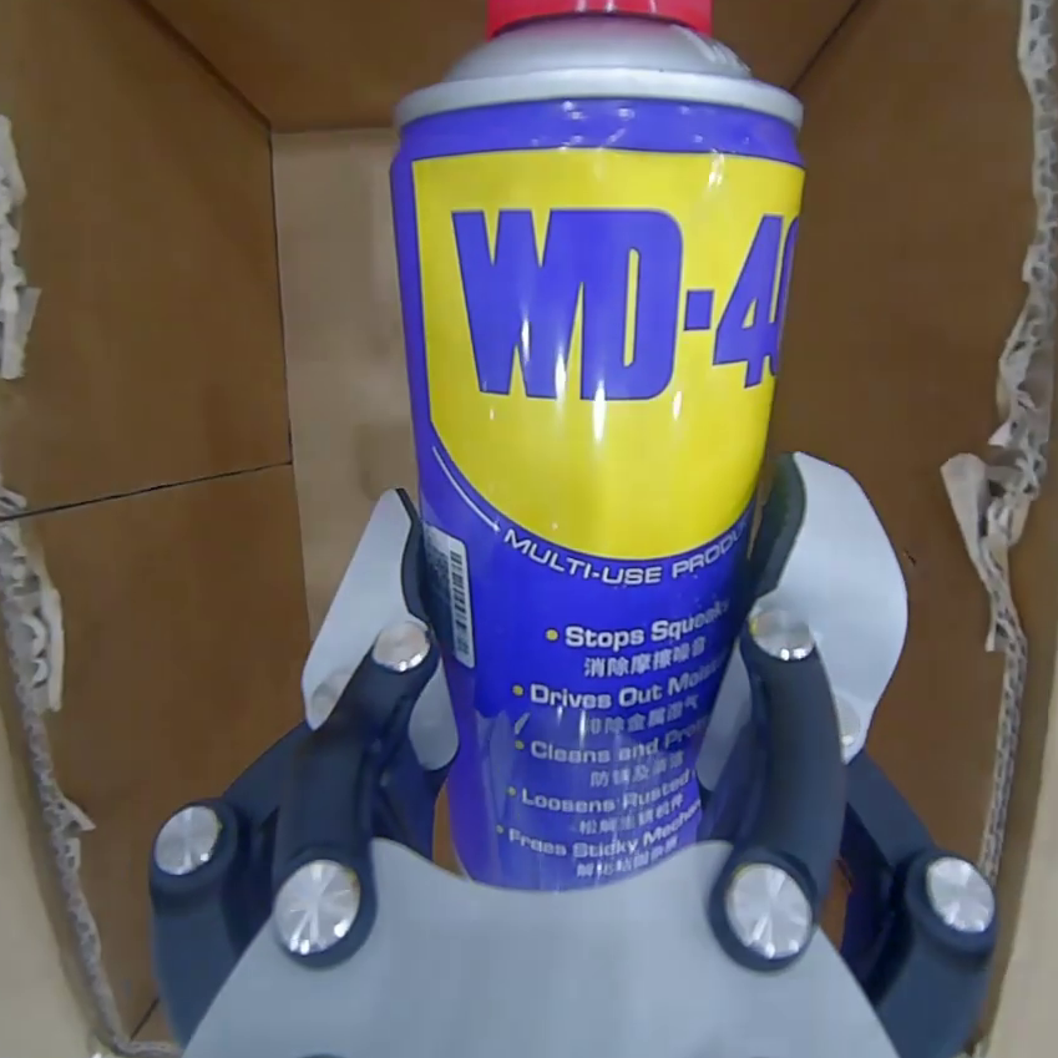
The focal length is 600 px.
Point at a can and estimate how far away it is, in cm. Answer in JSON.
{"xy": [597, 185], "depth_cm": 6.8}
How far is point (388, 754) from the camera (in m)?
0.079
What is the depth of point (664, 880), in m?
0.059
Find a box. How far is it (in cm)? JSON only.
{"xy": [87, 491], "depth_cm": 14.8}
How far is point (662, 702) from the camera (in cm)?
9.9
